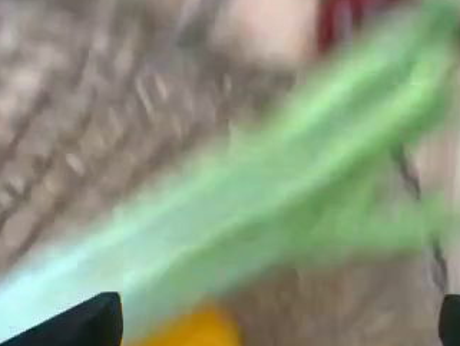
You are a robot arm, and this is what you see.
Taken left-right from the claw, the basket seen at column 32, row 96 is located 17.7 cm to the left.
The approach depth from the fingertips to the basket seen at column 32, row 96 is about 28.4 cm.
